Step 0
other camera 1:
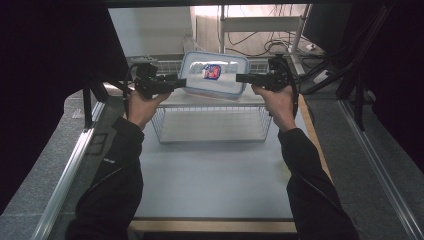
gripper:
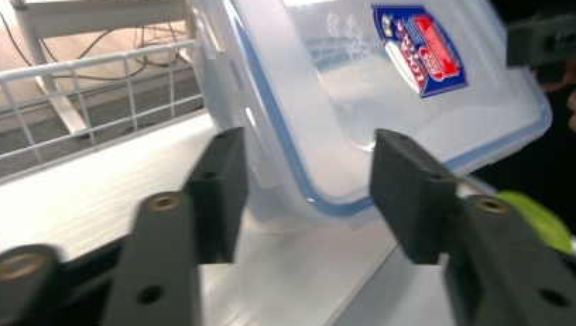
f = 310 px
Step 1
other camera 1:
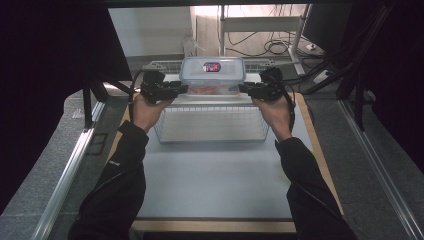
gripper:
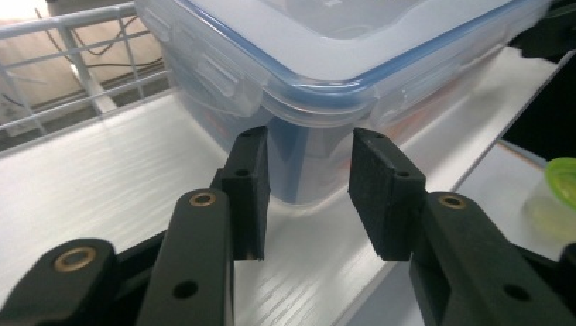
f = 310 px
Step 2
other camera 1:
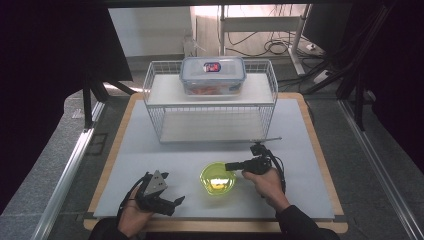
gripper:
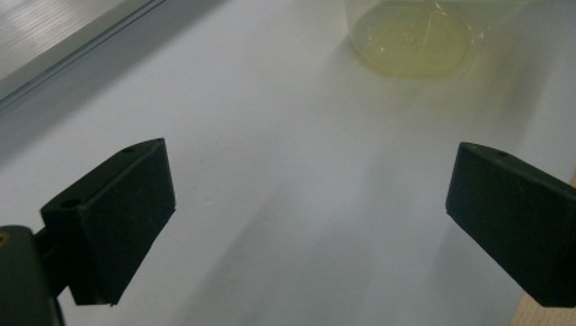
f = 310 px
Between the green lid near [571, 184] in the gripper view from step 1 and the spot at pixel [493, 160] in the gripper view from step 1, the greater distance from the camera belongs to the spot at pixel [493, 160] in the gripper view from step 1.
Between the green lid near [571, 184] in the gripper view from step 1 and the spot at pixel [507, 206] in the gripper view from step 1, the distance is 7 cm.
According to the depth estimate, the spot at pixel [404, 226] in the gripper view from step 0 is 9 cm from the camera.
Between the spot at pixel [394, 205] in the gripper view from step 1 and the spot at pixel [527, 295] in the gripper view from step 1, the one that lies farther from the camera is the spot at pixel [394, 205] in the gripper view from step 1.
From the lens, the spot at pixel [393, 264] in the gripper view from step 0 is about 39 cm away.
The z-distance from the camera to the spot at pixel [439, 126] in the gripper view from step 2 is 15 cm.
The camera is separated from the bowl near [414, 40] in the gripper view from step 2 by 19 cm.
